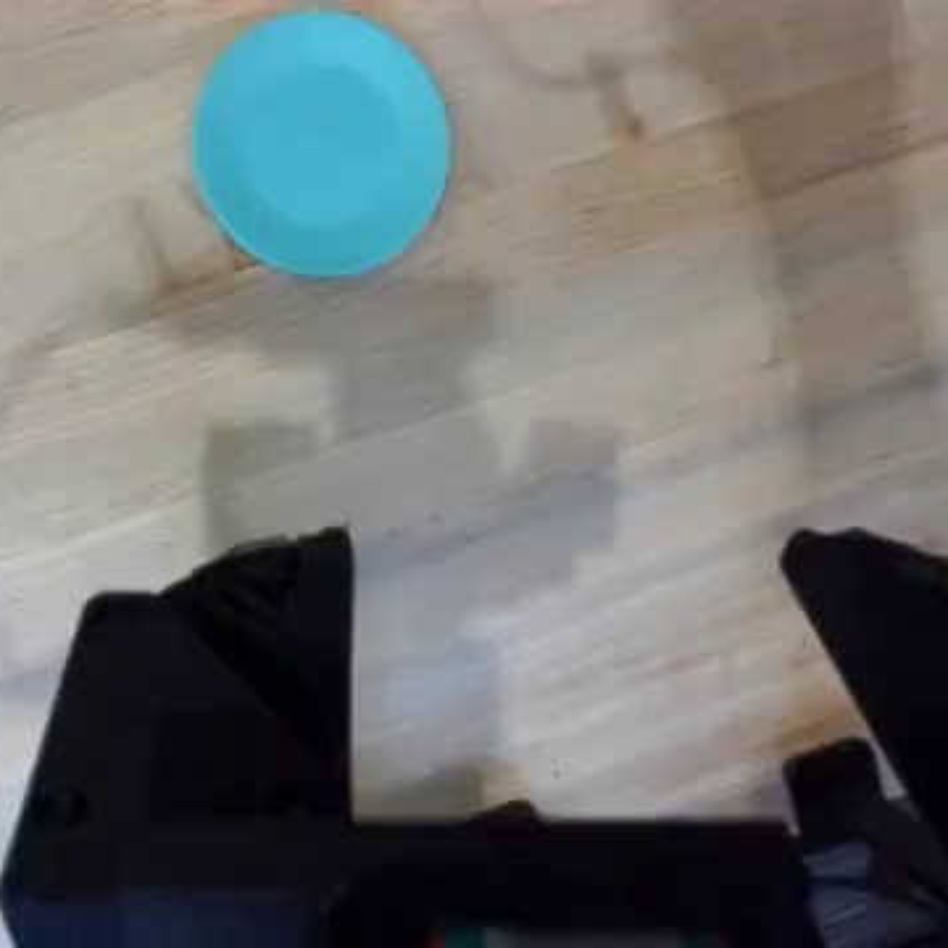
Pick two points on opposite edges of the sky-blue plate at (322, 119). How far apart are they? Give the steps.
Physical size ≈ 11.5 cm
Opposite edges: (193, 144), (448, 144)
Size in the image = 448 - 193 = 255 px
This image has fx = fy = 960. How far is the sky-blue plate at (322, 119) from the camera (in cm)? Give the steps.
Depth = focal length * physical size / size in the image = 960 * 11.5 / 255 = 43.3 cm
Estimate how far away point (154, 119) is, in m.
0.430
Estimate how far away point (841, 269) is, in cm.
46.6
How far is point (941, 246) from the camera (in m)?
0.470
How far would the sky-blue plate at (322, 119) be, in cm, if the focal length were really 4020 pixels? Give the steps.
Depth = focal length * physical size / size in the image = 4020 * 11.5 / 255 = 181.3 cm
